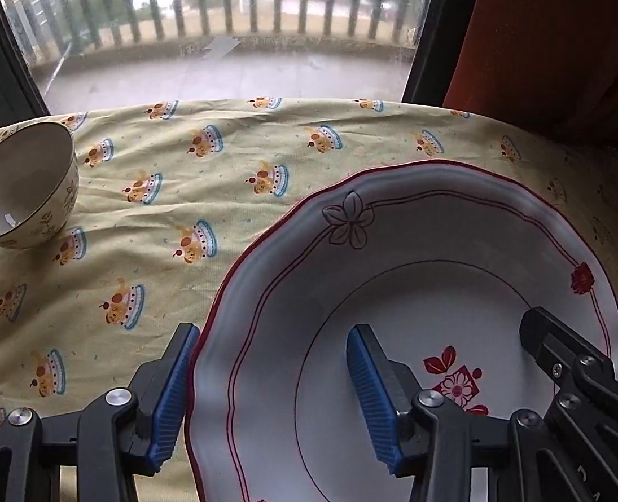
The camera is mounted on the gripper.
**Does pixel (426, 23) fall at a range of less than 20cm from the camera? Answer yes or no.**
no

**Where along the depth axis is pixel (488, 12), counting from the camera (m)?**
about 0.296m

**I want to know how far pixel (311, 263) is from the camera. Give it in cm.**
about 12.2cm

